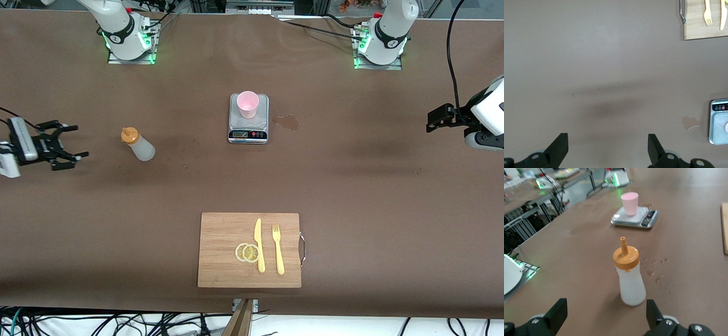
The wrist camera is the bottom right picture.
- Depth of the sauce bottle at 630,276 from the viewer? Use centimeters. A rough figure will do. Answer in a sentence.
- From the lens, the sauce bottle at 630,276 is about 29 cm away.
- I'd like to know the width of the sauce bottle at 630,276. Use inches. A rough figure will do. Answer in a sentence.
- From the image, the width of the sauce bottle at 630,276 is estimated at 2 in.
